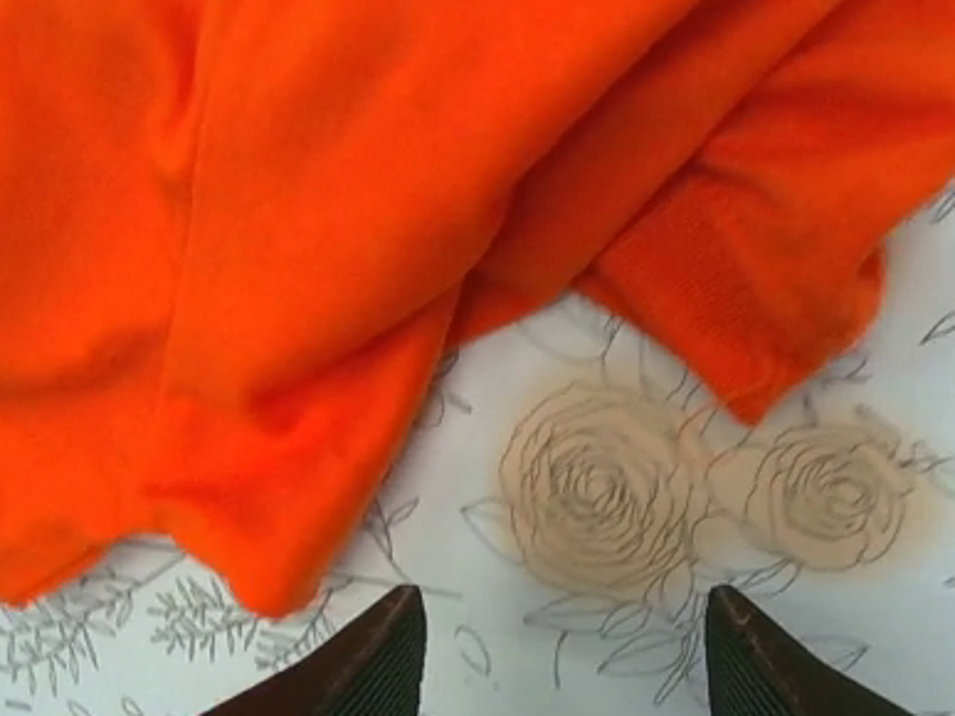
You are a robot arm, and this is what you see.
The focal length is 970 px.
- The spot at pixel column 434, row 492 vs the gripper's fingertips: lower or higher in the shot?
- Higher.
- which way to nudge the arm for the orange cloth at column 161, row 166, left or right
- Left.
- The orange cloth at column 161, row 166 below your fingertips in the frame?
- No.
